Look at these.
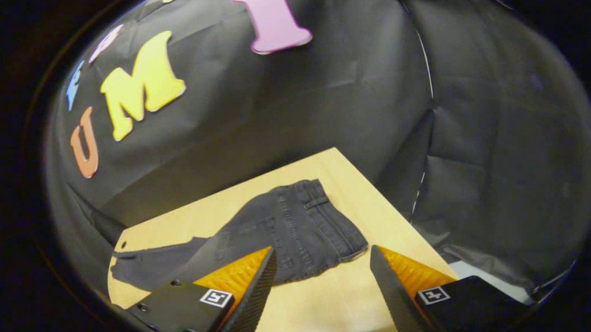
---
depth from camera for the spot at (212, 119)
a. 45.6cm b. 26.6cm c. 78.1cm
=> a
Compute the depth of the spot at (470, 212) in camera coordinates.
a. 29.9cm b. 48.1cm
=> b
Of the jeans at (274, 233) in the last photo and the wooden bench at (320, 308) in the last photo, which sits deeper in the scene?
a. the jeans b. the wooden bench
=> a
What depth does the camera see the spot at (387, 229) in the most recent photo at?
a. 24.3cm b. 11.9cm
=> a
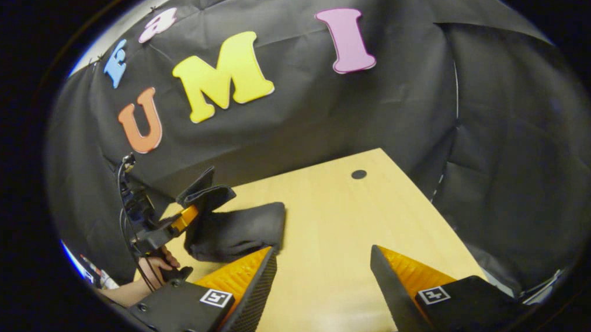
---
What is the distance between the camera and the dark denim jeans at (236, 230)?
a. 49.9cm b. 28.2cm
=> a
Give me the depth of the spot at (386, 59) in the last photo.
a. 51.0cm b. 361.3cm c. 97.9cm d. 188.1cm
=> a
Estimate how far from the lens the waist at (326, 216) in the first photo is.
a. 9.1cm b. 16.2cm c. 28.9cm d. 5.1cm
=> c
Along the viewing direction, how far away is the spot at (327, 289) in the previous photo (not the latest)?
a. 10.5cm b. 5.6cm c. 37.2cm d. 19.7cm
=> d
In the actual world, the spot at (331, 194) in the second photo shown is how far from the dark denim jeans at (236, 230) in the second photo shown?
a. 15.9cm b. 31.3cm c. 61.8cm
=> b
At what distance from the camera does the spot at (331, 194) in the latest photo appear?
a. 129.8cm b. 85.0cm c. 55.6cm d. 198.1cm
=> c
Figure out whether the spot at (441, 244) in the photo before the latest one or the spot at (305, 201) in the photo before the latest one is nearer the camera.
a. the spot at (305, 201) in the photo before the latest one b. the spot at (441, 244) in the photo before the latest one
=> a
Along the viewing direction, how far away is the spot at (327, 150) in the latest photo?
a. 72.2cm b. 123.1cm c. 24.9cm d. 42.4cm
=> a
